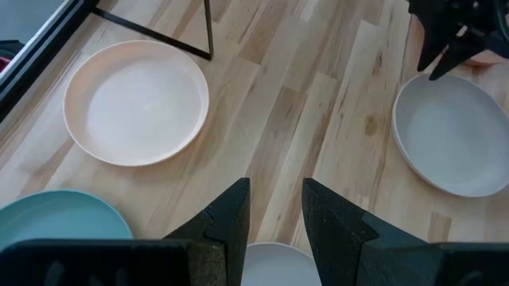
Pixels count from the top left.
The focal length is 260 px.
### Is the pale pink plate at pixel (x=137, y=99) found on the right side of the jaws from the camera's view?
no

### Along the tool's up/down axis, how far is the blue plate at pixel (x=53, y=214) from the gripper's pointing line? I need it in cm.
12.6 cm down in the wrist view.

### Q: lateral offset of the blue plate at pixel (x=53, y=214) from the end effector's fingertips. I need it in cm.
Around 25.3 cm left.

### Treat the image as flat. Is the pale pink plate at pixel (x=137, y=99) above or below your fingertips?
The pale pink plate at pixel (x=137, y=99) appears above the fingertips in the image.

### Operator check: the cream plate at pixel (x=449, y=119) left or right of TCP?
Right, that's it.

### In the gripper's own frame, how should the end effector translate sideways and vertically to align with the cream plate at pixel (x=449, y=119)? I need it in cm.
To center the cream plate at pixel (x=449, y=119) on the tool axis, the gripper moves 31.0 cm right and 4.9 cm down.

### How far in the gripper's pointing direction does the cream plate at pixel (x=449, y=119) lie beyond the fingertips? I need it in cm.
The cream plate at pixel (x=449, y=119) is 31.8 cm ahead.

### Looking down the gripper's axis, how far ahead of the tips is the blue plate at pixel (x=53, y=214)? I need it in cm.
16.1 cm or so.

